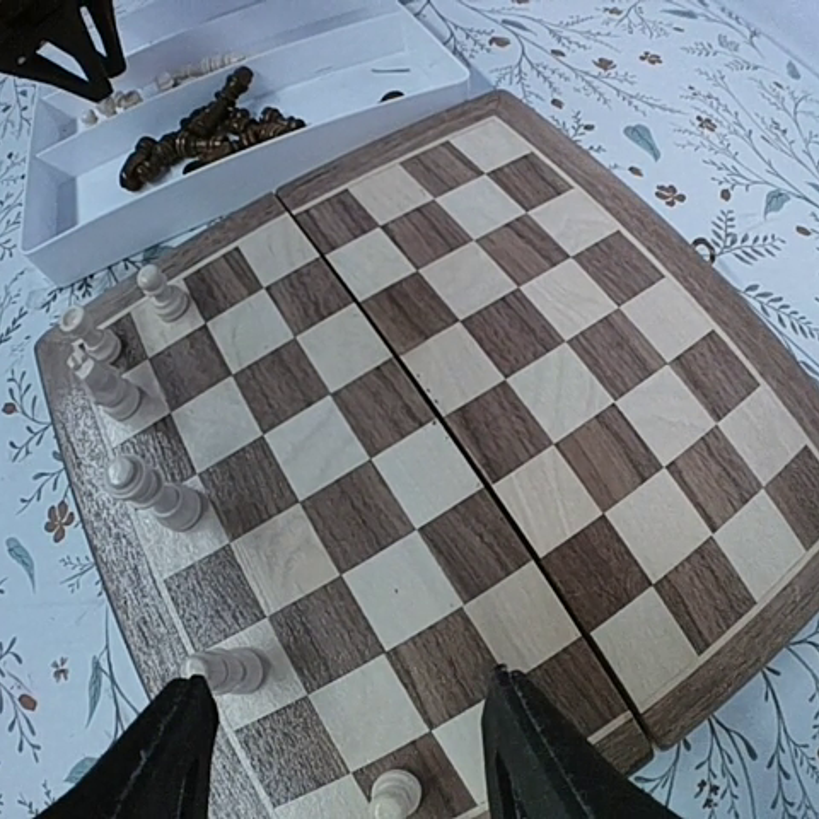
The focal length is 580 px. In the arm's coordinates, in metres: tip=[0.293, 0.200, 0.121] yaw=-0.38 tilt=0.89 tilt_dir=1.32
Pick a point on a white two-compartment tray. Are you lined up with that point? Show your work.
White two-compartment tray: pixel (325, 63)
Going straight down, the gripper lands at: (390, 682)
Error right in the picture: about -0.021 m
Error up in the picture: about 0.357 m
Picture right, in the arm's axes = (cos(yaw), sin(yaw)) = (cos(-0.38), sin(-0.38)) = (0.929, -0.371)
Picture up, in the arm's axes = (-sin(yaw), cos(yaw)) = (0.371, 0.929)
Move = error right * picture right + error up * picture up = -0.021 * (0.929, -0.371) + 0.357 * (0.371, 0.929) = (0.113, 0.339) m
New position = tip + move = (0.293, 0.200) + (0.113, 0.339) = (0.406, 0.539) m
Length of the move = sqrt(0.113^2 + 0.339^2) = 0.357 m
Lined up (within 0.02 m)? 0.357 >= 0.02, so no
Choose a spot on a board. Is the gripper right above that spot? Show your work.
Board: pixel (483, 427)
Going straight down, the gripper lands at: (390, 682)
Error right in the picture: about 0.038 m
Error up in the picture: about 0.086 m
Picture right, in the arm's axes = (cos(yaw), sin(yaw)) = (cos(-0.38), sin(-0.38)) = (0.929, -0.371)
Picture up, in the arm's axes = (-sin(yaw), cos(yaw)) = (0.371, 0.929)
Move = error right * picture right + error up * picture up = 0.038 * (0.929, -0.371) + 0.086 * (0.371, 0.929) = (0.067, 0.066) m
New position = tip + move = (0.293, 0.200) + (0.067, 0.066) = (0.360, 0.266) m
Length of the move = sqrt(0.067^2 + 0.066^2) = 0.094 m
Lined up (within 0.02 m)? 0.094 >= 0.02, so no
